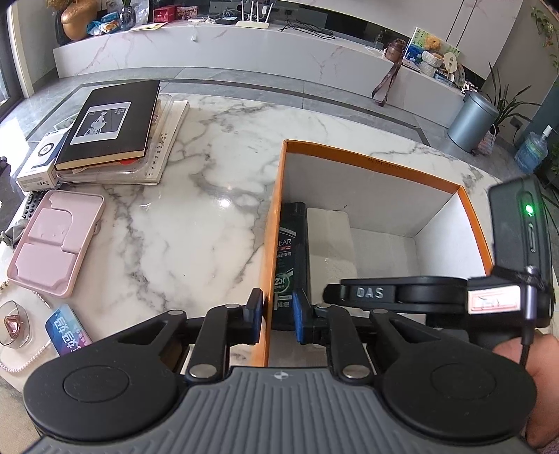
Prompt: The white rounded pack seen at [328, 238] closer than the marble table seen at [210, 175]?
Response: Yep

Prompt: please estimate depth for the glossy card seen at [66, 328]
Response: Looks like 18.4 cm.

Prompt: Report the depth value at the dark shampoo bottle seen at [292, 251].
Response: 24.1 cm or so.

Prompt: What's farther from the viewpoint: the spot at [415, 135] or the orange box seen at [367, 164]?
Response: The spot at [415, 135] is further away.

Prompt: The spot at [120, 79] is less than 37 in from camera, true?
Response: Nope

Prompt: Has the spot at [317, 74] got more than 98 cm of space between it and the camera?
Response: Yep

